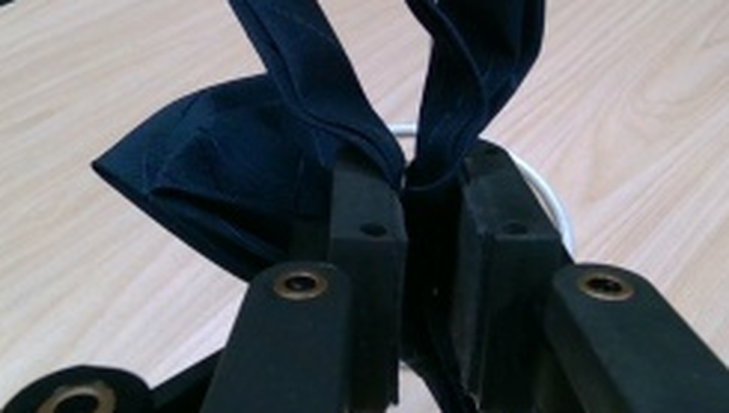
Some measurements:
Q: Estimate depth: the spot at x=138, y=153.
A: 5.1 inches
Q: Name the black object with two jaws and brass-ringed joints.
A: a robot gripper
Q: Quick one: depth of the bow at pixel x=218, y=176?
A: 4.8 inches
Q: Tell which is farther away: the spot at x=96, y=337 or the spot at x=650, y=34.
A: the spot at x=650, y=34
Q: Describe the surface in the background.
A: a light wood-grain surface
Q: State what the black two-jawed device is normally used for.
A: gripping and holding objects
